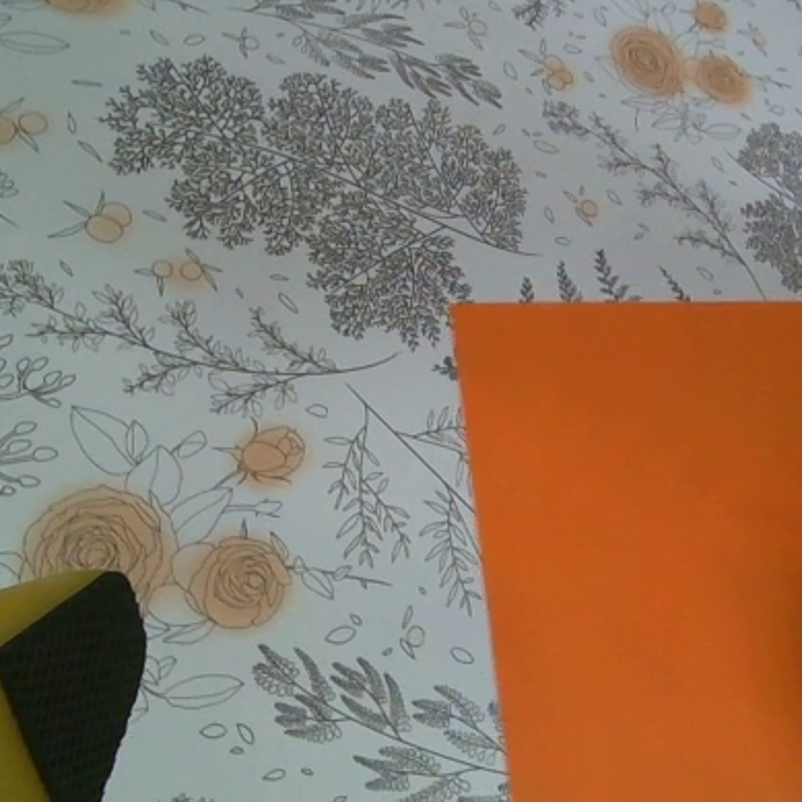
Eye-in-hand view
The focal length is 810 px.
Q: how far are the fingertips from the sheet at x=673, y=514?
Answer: 22.2 centimetres
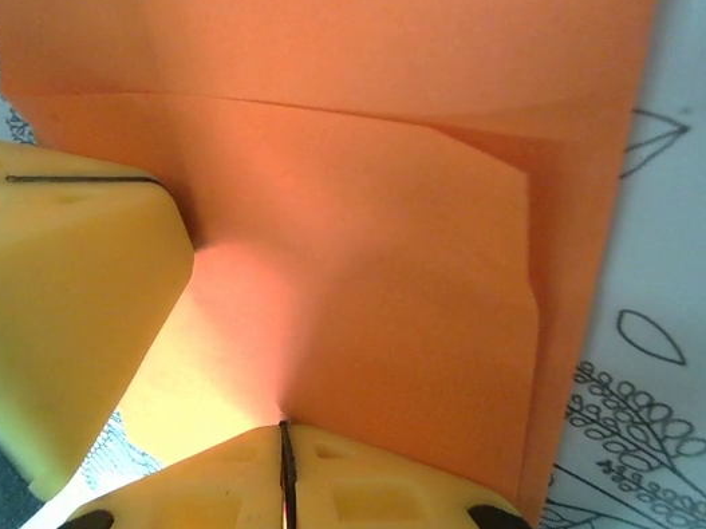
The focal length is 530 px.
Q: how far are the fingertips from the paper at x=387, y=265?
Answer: 4.6 centimetres
